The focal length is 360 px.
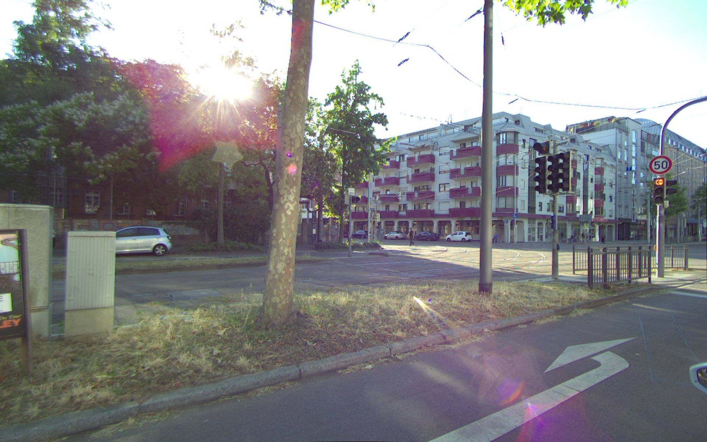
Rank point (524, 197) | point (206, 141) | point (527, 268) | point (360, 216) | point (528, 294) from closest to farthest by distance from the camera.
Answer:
1. point (528, 294)
2. point (527, 268)
3. point (206, 141)
4. point (524, 197)
5. point (360, 216)

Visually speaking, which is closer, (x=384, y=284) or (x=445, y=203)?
(x=384, y=284)

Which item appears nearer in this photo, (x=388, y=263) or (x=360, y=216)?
(x=388, y=263)

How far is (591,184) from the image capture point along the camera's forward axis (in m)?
65.1

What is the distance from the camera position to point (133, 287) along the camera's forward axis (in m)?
8.82

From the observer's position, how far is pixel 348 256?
18.1 meters

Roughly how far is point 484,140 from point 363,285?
13.4ft

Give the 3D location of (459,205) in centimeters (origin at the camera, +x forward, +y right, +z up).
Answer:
(5262, 1498, 252)

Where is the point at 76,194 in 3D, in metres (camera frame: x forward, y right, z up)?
(36.65, -28.25, 2.84)

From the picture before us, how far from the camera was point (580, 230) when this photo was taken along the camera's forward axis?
60817 millimetres

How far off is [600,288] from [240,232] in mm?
24192

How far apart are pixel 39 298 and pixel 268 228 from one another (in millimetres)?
6359

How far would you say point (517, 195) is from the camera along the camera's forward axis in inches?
1995

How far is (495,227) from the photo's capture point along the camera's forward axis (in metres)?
54.2

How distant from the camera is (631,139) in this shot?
77.3 meters

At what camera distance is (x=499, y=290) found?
7278 millimetres

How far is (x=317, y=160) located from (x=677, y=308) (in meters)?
23.0

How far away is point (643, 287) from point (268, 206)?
365 inches

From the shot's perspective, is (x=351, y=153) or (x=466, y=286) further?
(x=351, y=153)

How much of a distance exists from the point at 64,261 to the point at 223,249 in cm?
1842

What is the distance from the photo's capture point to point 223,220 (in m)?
26.5

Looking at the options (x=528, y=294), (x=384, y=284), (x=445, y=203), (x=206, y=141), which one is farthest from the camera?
(x=445, y=203)

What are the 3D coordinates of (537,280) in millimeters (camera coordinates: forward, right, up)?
(9753, 4860, -1460)
